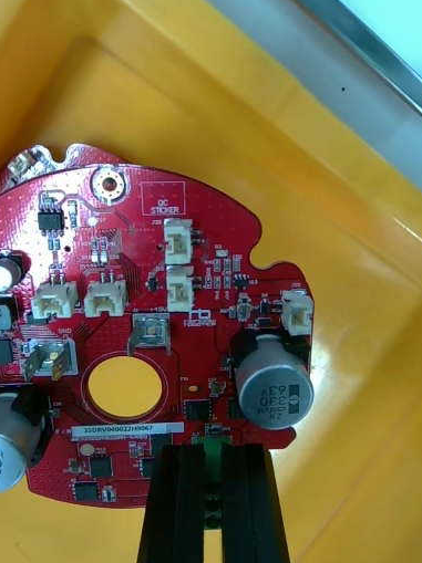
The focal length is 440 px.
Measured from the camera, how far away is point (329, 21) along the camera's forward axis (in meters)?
0.170

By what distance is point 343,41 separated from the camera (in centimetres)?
17.2

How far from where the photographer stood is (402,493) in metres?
0.253

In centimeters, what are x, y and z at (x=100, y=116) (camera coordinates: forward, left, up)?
(18.7, 4.9, 7.2)

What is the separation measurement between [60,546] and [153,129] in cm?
22.8

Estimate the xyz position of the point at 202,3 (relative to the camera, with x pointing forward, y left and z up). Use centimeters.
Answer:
(12.4, 0.3, 8.3)

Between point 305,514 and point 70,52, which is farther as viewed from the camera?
point 305,514

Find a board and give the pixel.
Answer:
(147, 273)

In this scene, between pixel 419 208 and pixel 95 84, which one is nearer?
pixel 419 208

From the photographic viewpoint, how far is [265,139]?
0.169 metres

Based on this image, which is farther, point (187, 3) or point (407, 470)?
point (407, 470)

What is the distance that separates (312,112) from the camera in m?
0.141

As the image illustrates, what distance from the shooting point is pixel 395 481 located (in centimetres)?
26.0

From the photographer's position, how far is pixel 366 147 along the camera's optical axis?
14.8cm

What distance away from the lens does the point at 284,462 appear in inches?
10.33

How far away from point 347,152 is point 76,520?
0.232 m

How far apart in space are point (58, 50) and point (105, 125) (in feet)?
0.121

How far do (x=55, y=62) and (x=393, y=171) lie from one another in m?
0.135
